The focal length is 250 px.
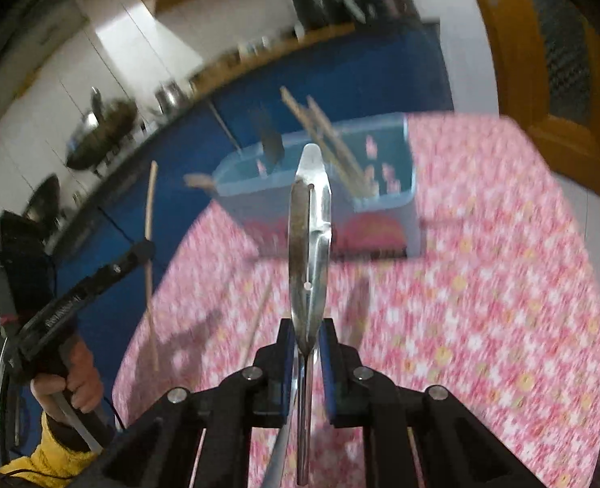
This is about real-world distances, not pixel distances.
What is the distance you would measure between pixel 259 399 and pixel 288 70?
2.478 ft

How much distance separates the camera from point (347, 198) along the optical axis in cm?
16.9

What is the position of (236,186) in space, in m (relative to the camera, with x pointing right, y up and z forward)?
(-0.052, 0.048, 0.196)

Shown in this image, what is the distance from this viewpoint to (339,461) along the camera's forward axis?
11.5 centimetres

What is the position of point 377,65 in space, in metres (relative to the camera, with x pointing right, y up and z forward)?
(0.283, 0.682, 0.723)

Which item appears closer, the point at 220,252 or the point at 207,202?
the point at 220,252

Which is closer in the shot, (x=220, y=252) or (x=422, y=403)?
(x=422, y=403)

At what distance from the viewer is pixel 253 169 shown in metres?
0.26

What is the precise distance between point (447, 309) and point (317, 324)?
0.356 ft

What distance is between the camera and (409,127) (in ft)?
1.18

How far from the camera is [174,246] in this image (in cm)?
62.1

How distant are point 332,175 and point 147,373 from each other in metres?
0.31

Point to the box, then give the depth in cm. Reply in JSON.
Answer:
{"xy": [381, 215], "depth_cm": 17.3}

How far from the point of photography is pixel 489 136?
0.874ft

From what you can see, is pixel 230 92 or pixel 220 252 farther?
pixel 230 92

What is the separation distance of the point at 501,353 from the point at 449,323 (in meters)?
0.05

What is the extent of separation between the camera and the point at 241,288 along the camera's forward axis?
266 millimetres

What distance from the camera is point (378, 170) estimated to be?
0.21 m
